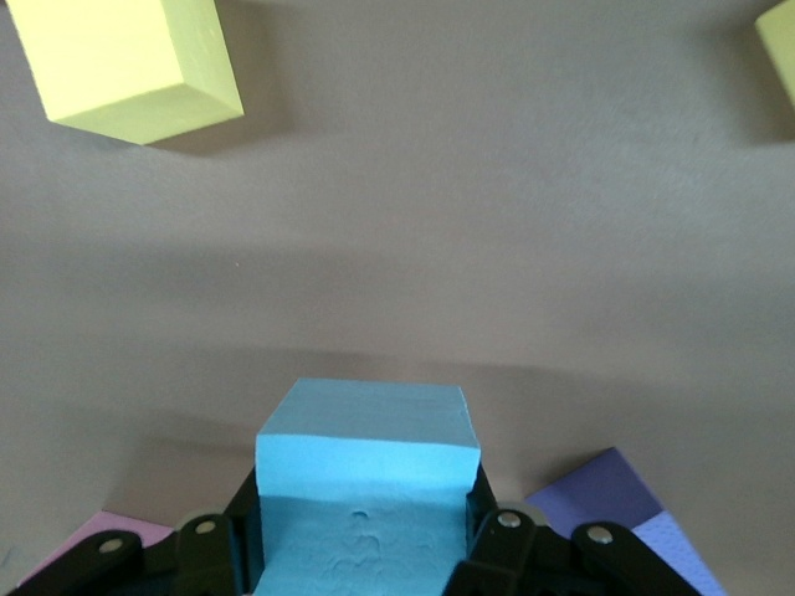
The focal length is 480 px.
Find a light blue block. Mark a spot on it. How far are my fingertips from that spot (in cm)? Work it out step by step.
Where the fingertips would meet: at (368, 474), depth ≈ 16.4 cm
Light blue block: at (368, 465), depth ≈ 12.3 cm
Forward = object depth − fingertip depth = 12.3 − 16.4 = -4.1 cm
Right of the fingertips ≈ 0.3 cm
Down from the fingertips ≈ -1.7 cm
Straight-line distance = √(forward² + right² + down²) = √((-4.1)² + 0.3² + (-1.7)²) = 4.4 cm
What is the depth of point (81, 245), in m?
0.266
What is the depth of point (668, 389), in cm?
25.3
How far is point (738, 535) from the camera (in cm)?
26.4
